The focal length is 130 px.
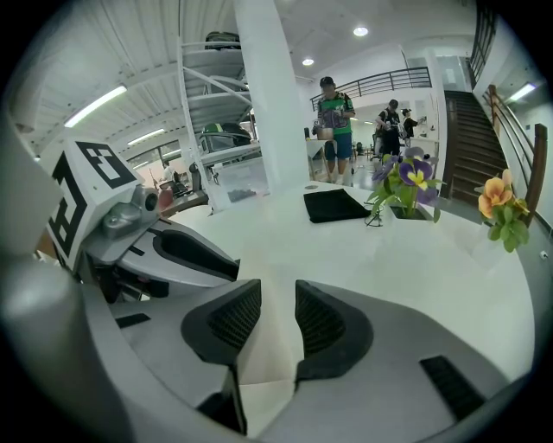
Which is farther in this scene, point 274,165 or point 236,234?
point 274,165

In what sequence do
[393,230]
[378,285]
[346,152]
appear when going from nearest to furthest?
[378,285] < [393,230] < [346,152]

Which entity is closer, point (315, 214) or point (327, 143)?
point (315, 214)

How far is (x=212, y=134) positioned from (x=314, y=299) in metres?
1.065

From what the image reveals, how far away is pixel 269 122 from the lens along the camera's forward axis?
2.255ft

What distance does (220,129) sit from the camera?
795 millimetres

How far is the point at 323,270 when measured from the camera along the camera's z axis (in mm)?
179

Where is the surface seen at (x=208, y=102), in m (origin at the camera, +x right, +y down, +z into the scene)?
(-0.513, -0.844, 0.715)

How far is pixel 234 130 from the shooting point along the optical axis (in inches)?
34.00

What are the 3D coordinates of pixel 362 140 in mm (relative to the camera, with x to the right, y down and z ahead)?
(3347, -3024, 4240)

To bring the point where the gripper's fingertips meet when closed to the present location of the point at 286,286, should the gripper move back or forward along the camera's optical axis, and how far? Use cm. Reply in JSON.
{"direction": "forward", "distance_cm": 6.0}

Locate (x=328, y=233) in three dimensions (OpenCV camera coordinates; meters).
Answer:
(0.103, 0.033, 0.255)

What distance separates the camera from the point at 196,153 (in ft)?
2.383

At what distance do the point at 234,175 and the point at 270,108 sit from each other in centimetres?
56.5

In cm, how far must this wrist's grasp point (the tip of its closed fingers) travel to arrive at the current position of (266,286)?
8.1

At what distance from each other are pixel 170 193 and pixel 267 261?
2.387 metres

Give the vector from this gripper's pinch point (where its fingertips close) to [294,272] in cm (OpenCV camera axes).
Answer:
(3.1, 3.1, 7.9)

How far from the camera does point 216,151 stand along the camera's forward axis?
2.644 ft

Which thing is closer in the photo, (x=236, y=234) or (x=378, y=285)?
(x=378, y=285)

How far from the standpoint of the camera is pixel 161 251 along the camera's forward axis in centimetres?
8.7

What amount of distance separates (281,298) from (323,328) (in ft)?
0.316

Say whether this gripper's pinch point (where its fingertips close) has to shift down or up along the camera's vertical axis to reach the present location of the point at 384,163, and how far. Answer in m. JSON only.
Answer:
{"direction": "up", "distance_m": 0.136}

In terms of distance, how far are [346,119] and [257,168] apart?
141.4cm

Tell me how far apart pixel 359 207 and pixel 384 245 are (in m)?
0.140

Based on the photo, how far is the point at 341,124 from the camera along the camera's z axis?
140.9 centimetres

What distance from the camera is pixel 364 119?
3897 millimetres

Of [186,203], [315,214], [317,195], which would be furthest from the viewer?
[186,203]
